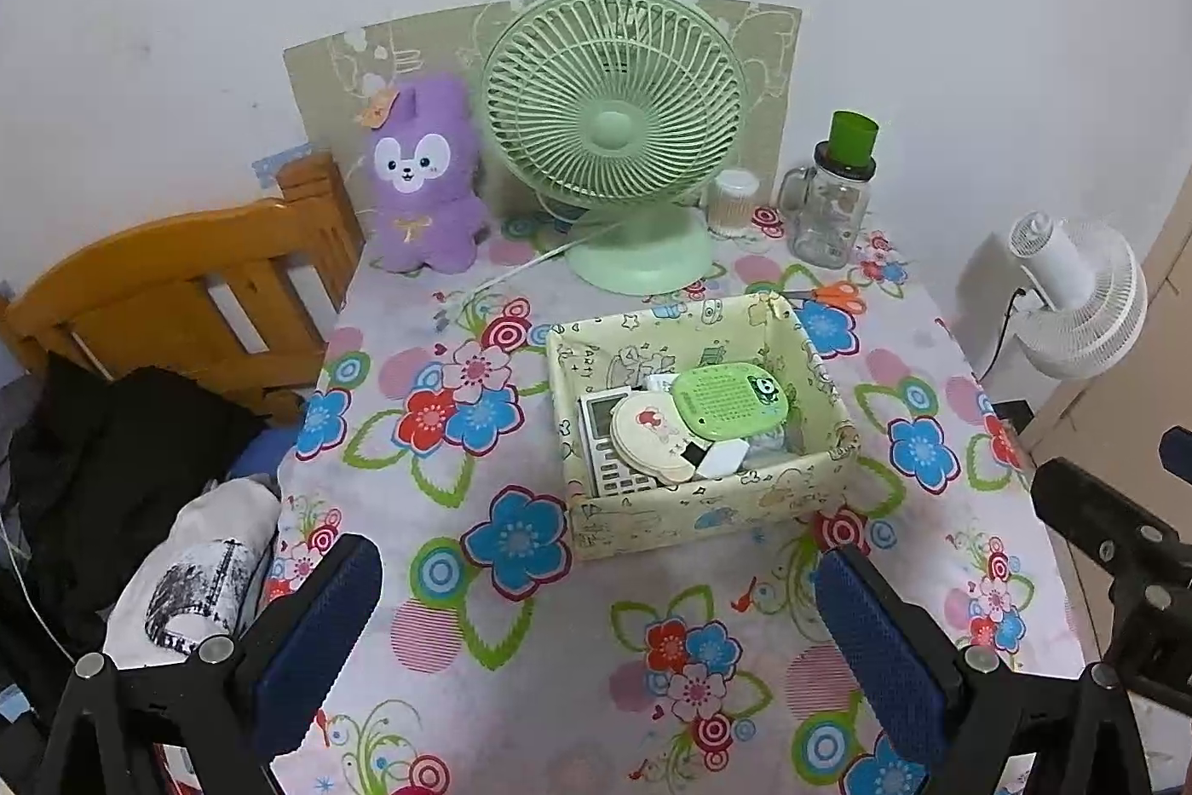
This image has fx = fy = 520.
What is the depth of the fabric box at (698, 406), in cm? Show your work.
Real size ≈ 17.9 cm
Edges: (678, 302), (724, 533)
Size in the image = √((724 − 678)² + (533 − 302)²) = 236 px
Distance = focal length × real size / size in the image = 520 × 17.9 / 236 = 39.4 cm
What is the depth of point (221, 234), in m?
0.564
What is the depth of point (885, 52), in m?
0.486
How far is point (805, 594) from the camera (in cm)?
35.5
